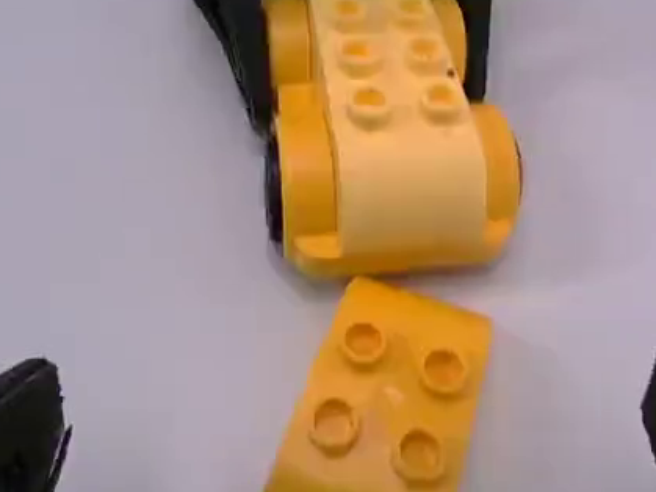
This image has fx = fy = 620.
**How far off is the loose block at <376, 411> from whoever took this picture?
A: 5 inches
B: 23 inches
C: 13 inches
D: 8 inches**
A

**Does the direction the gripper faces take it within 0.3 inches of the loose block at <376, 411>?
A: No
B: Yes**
A

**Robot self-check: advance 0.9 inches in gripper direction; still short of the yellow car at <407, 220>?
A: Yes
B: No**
A

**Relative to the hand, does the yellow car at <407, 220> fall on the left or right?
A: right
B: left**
A

